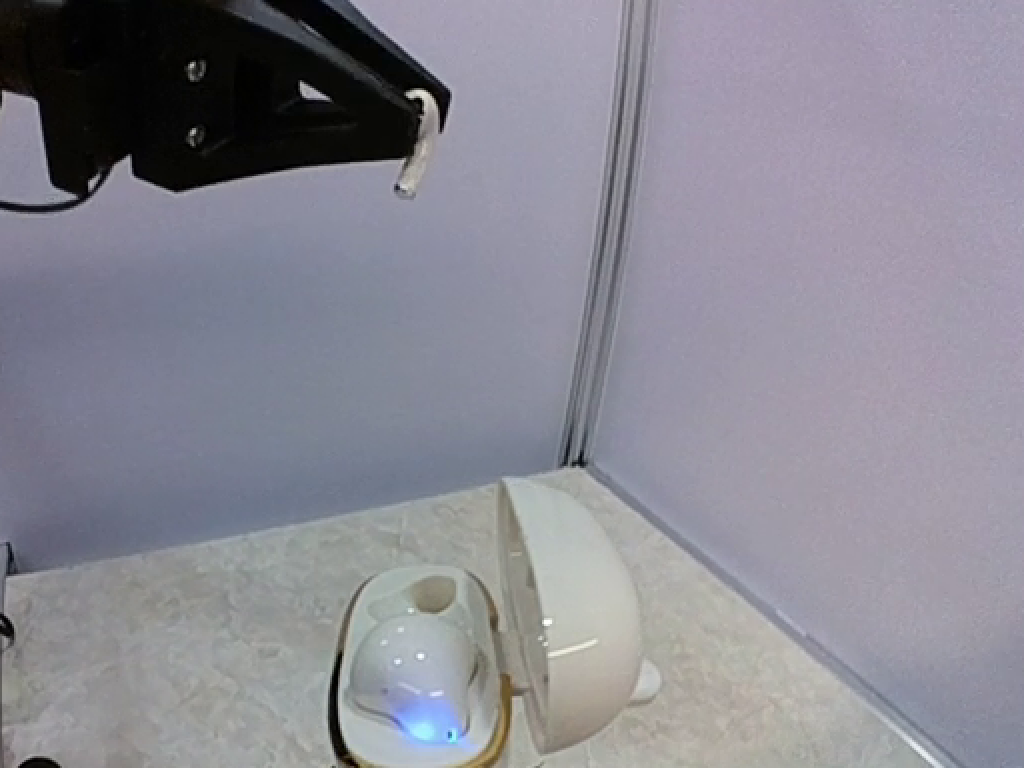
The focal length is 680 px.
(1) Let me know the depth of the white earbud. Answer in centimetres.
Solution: 7.5 centimetres.
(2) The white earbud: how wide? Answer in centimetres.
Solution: 1.4 centimetres.
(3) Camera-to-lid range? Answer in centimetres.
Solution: 7.3 centimetres.
